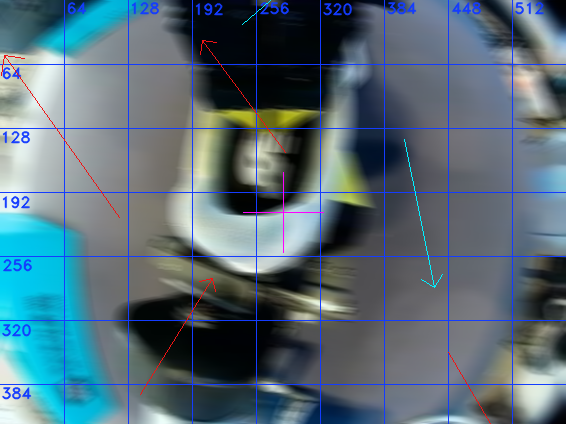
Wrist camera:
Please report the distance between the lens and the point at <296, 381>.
6.7 inches.

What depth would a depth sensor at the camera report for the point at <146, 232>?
7.4 inches.

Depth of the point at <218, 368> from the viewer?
2.3 inches.

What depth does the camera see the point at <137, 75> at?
7.8 inches.

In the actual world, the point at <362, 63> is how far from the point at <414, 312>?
9.6 inches.

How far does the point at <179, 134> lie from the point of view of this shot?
7.4 inches.

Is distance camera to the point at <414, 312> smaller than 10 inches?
Yes.

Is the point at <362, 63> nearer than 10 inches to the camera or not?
Yes.

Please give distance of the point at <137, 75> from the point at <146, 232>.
8.2 inches.

